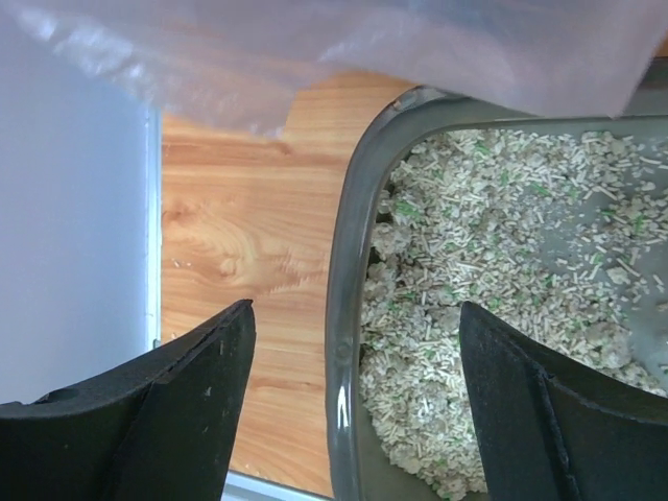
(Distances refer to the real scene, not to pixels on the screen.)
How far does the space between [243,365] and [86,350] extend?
329mm

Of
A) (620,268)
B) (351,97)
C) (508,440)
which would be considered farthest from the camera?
(351,97)

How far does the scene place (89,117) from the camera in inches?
15.00

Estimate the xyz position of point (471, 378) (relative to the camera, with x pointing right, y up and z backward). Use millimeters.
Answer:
(40, -37, -128)

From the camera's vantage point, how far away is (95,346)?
1.330 feet

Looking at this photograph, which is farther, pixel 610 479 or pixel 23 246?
pixel 23 246

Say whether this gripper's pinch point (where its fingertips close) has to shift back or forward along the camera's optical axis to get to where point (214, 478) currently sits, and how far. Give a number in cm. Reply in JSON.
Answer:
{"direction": "back", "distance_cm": 4.2}

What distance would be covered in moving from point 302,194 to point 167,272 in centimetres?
14.0

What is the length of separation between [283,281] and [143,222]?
0.178 meters

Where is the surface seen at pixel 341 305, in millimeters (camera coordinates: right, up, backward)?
(5, -30, -250)

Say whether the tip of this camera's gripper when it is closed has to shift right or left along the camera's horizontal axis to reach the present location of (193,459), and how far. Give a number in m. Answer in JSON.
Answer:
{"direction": "left", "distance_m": 0.036}

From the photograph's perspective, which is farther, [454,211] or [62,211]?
[62,211]

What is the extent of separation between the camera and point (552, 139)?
0.256 m

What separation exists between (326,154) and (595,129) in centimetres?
17.0

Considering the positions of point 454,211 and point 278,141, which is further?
point 278,141

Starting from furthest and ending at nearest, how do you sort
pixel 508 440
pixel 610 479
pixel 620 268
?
1. pixel 620 268
2. pixel 508 440
3. pixel 610 479

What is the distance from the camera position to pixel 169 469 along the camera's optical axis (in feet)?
0.267

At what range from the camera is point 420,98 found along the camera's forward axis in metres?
0.230

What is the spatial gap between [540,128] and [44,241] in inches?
14.26

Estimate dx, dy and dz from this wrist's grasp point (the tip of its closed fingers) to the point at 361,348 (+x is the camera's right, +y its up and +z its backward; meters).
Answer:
(0.009, -0.038, -0.115)

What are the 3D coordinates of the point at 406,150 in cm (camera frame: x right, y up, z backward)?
(3.9, 5.3, -24.0)

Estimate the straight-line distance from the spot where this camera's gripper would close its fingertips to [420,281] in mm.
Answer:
125

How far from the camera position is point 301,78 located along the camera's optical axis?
0.322 m

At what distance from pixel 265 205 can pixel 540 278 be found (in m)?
0.197

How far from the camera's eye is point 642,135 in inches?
9.35

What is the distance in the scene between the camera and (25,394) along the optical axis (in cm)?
35.5

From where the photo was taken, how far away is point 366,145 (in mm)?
242
